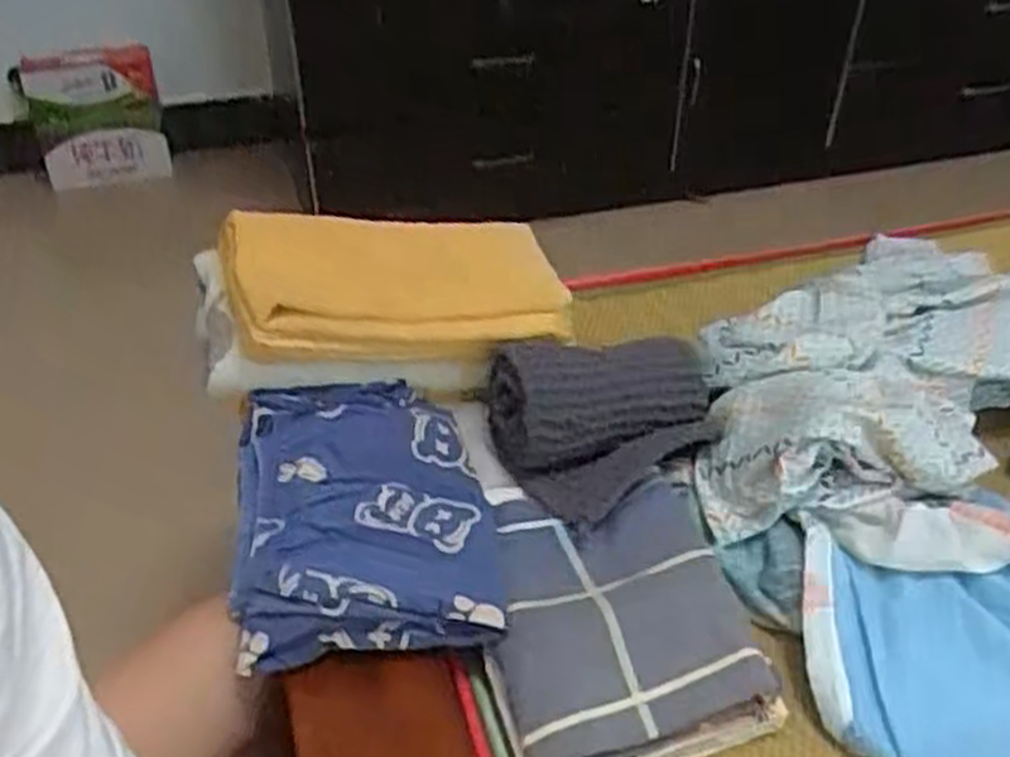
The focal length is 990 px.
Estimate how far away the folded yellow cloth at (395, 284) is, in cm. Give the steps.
Opposite edges: (223, 284), (572, 299)
Actual size ≈ 33.2 cm
Size in pixels = sqrt((572 - 223)^2 + (299 - 284)^2) = 349 px
Depth = focal length * actual size / size in pixels = 990 * 33.2 / 349 = 94.2 cm
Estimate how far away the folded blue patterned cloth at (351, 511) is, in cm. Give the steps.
Opposite edges: (373, 383), (373, 652)
Actual size ≈ 22.3 cm
Size in pixels = 652 - 383 = 269 px
Depth = focal length * actual size / size in pixels = 990 * 22.3 / 269 = 82.1 cm
